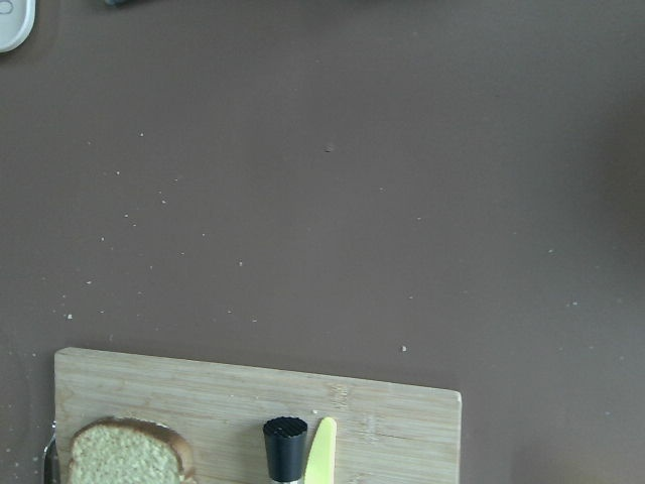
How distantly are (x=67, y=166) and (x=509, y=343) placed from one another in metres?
0.387

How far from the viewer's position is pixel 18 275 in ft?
1.377

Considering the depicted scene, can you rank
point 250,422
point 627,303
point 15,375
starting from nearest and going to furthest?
point 627,303, point 250,422, point 15,375

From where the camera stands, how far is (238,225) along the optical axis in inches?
14.66

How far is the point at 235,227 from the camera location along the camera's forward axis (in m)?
0.373

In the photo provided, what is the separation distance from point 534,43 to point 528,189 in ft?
0.327

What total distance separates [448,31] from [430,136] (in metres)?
0.075

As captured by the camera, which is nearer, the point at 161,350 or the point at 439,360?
the point at 439,360

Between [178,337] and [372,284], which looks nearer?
[372,284]

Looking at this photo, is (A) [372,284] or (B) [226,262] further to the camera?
(B) [226,262]

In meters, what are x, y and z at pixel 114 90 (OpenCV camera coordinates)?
(-0.176, -0.126, 0.392)

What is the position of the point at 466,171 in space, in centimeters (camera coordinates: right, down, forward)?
(10.2, -4.9, 33.3)

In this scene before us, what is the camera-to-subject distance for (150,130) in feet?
1.266

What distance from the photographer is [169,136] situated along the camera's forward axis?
0.382 metres

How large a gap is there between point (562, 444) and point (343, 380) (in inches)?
6.28

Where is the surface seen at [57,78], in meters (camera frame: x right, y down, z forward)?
(-0.230, -0.141, 0.403)

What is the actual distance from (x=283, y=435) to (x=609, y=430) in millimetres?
224

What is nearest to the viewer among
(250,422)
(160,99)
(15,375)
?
(250,422)

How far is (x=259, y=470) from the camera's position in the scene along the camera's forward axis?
356 mm

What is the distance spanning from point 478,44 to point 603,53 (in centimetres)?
8.1

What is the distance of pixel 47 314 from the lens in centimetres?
41.4

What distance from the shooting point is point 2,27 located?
40.1cm

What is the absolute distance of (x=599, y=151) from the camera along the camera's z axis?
1.031 feet
